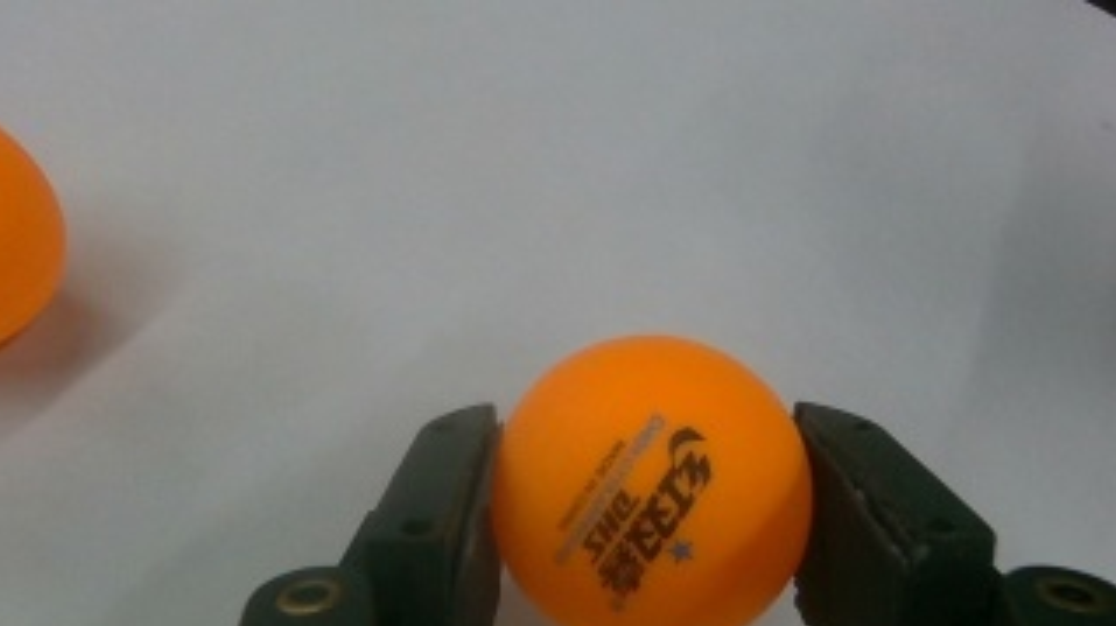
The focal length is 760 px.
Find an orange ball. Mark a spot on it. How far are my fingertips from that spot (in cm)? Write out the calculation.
Where the fingertips would meet: at (639, 463), depth ≈ 11.2 cm
Orange ball: at (648, 473), depth ≈ 6.9 cm
Forward = object depth - fingertip depth = 6.9 - 11.2 = -4.3 cm
Right of the fingertips ≈ -0.3 cm
Down from the fingertips ≈ -0.2 cm
Distance = √(forward² + right² + down²) = √((-4.3)² + (-0.3)² + (-0.2)²) = 4.3 cm
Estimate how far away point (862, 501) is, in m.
0.071
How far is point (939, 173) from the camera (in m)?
0.220
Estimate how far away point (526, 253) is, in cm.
16.4
